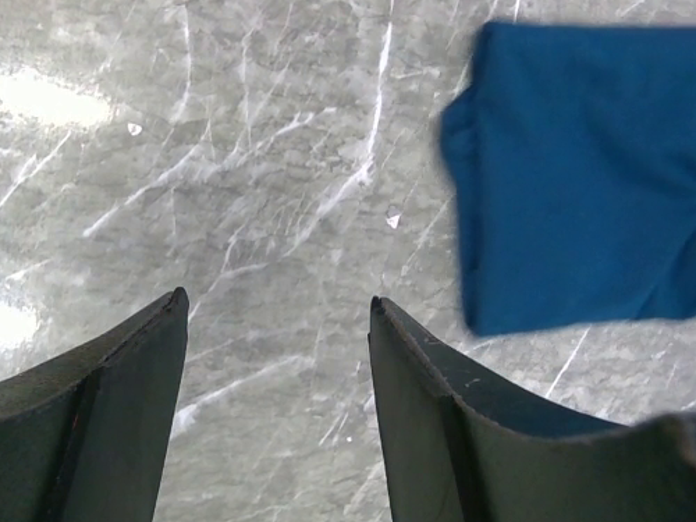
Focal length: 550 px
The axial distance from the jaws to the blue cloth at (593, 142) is 22.6cm.
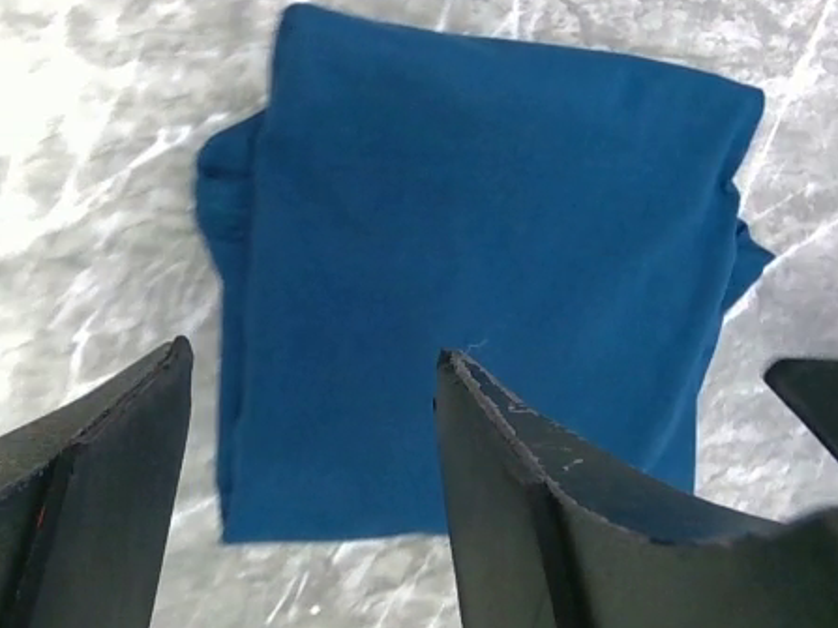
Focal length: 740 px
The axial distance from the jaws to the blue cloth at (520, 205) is 14.0cm.
